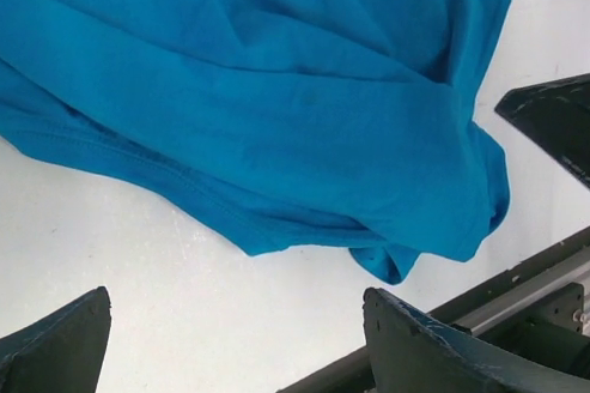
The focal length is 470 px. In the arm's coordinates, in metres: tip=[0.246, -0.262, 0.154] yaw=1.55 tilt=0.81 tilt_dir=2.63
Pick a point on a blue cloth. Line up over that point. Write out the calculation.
Blue cloth: pixel (287, 94)
Spot straight below the gripper: (126, 234)
Gap right in the picture ≈ 0.095 m
Gap up in the picture ≈ 0.081 m
Picture right, in the arm's axes = (cos(yaw), sin(yaw)) = (cos(1.55), sin(1.55)) = (0.021, 1.000)
Picture up, in the arm's axes = (-sin(yaw), cos(yaw)) = (-1.000, 0.021)
Move = gap right * picture right + gap up * picture up = 0.095 * (0.021, 1.000) + 0.081 * (-1.000, 0.021) = (-0.079, 0.097) m
Goal = tip + move = (0.246, -0.262) + (-0.079, 0.097) = (0.167, -0.165) m
Distance to move = sqrt((-0.079)^2 + 0.097^2) = 0.125 m
Lined up to begin with (within 0.02 m)? 0.125 >= 0.02, so no
